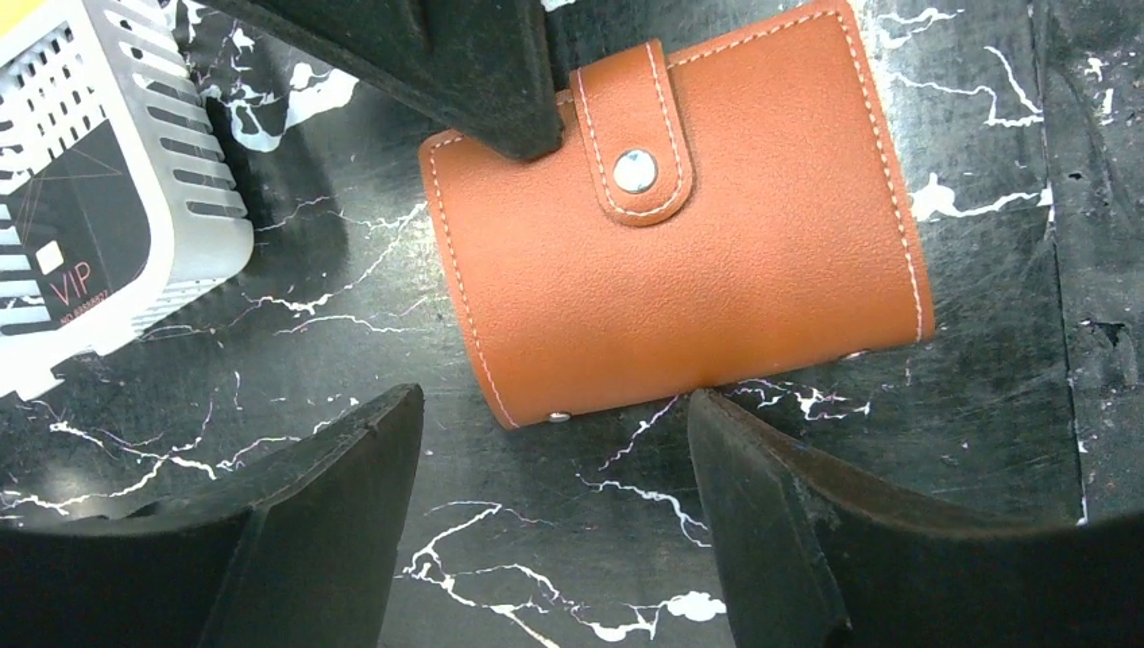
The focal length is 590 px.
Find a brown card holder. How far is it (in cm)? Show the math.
Pixel: (684, 257)
Edges: (445, 273), (897, 163)
Span in pixels = sqrt((897 - 445)^2 + (273 - 163)^2) = 465 px
Actual span: about 10.4 cm
Distance from the camera = focal length * actual span / span in pixels = 590 * 10.4 / 465 = 13.2 cm
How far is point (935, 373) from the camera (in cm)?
13.6
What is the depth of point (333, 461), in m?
0.094
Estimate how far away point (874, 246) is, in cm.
12.2
